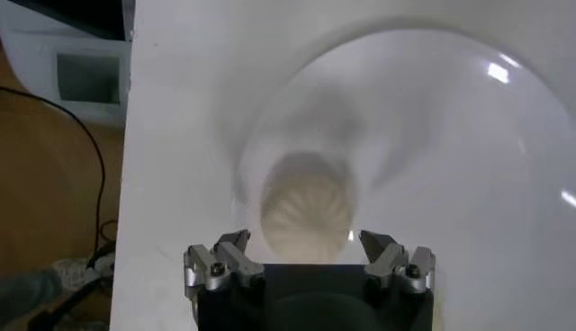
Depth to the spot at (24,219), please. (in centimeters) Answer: 98 cm.
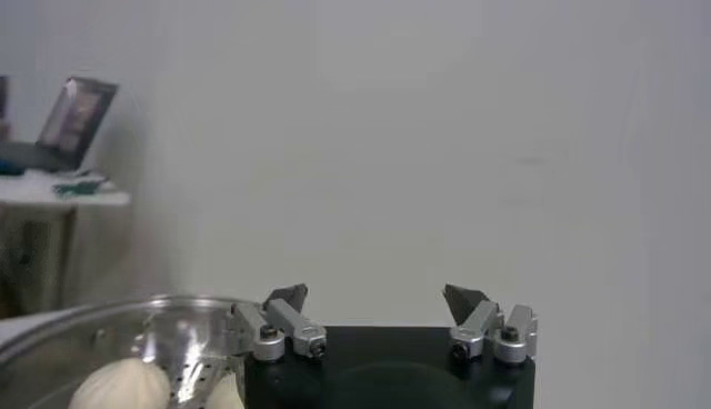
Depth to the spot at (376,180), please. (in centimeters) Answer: 56 cm.
